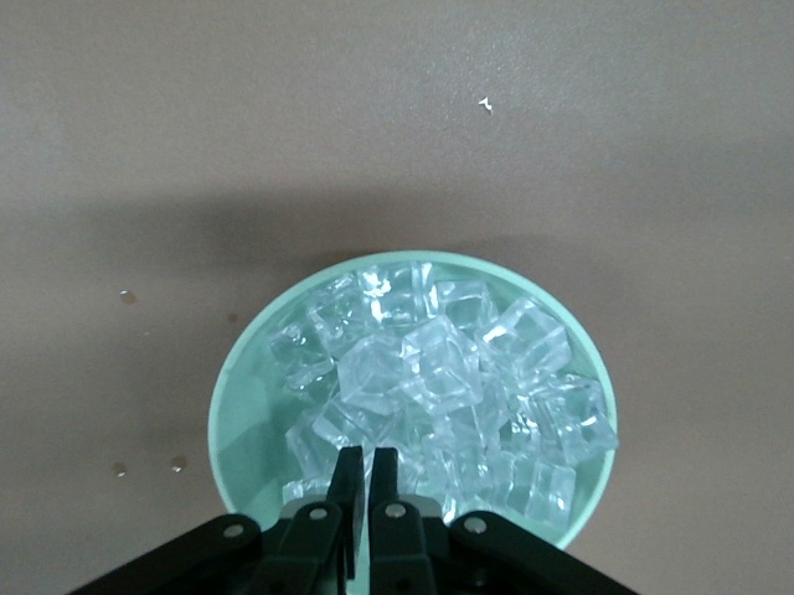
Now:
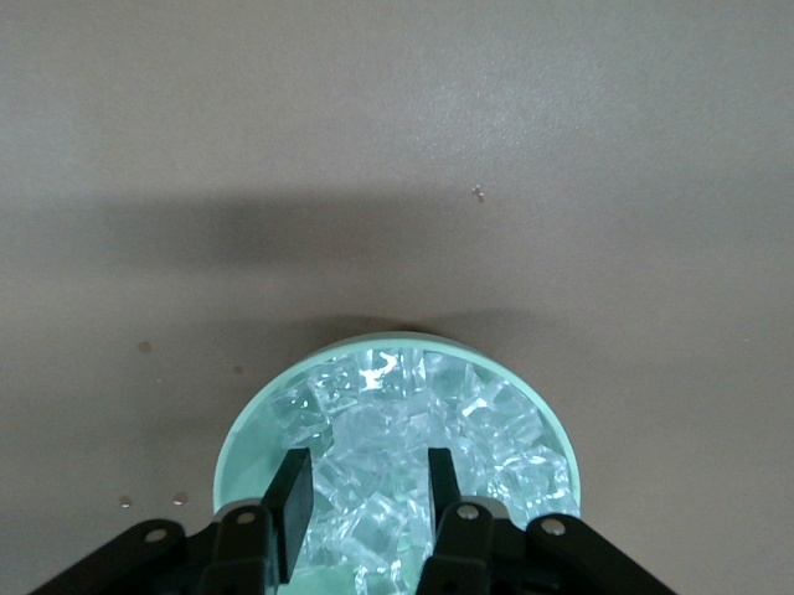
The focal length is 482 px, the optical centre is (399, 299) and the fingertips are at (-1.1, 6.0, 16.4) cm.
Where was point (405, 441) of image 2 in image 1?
[418, 376]
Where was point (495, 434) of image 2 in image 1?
[520, 360]
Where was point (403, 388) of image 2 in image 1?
[415, 315]
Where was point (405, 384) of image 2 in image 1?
[416, 312]
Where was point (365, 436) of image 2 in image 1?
[376, 373]
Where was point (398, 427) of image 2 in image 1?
[411, 361]
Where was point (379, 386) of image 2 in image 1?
[387, 314]
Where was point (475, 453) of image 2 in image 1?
[496, 387]
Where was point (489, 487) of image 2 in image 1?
[513, 425]
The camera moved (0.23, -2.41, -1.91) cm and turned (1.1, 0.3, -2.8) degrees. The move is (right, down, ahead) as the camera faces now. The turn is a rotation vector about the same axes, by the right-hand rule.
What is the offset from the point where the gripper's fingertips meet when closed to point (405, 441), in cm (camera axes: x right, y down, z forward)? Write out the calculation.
Same point in image 1: (418, 376)
Lens distortion: small
Corrected for the turn = (418, 376) rotated by (-1.1, -0.3, 2.8) degrees = (412, 386)
Parallax in y = 386 - 441 = -55 px
Pixels from centre = 386 - 299 = 87 px
Depth = (focal length * move down - pixels from centre * move ahead) / parallax = (482 * (-2.41) - 87 * (-1.91)) / (-55) = (-1161.62 - (-166.17)) / (-55) = -995.45 / (-55) = 18.1 cm
Right of the camera = (x - centre x) * depth / focal length = (405 - 399) * 18.1 / 482 = 0.2 cm
Down from the camera = (y - centre y) * depth / focal length = (441 - 299) * 18.1 / 482 = 5.3 cm
From the fingertips = (right, down, depth) - fingertips = (0.2, 5.3, 18.1) - (-1.1, 6.0, 16.4) = (1.3, -0.7, 1.7) cm
Between the fingers? no
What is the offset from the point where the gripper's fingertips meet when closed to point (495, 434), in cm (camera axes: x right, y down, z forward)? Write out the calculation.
Same point in image 1: (520, 360)
Lens distortion: small
Corrected for the turn = (520, 360) rotated by (-1.1, -0.3, 2.8) degrees = (514, 375)
Parallax in y = 375 - 434 = -59 px
Pixels from centre = 375 - 299 = 76 px
Depth = (focal length * move down - pixels from centre * move ahead) / parallax = (482 * (-2.41) - 76 * (-1.91)) / (-59) = (-1161.62 - (-145.16)) / (-59) = -1016.46 / (-59) = 17.2 cm
Right of the camera = (x - centre x) * depth / focal length = (495 - 399) * 17.2 / 482 = 3.4 cm
Down from the camera = (y - centre y) * depth / focal length = (434 - 299) * 17.2 / 482 = 4.8 cm
From the fingertips = (right, down, depth) - fingertips = (3.4, 4.8, 17.2) - (-1.1, 6.0, 16.4) = (4.5, -1.2, 0.8) cm
Between the fingers? maybe
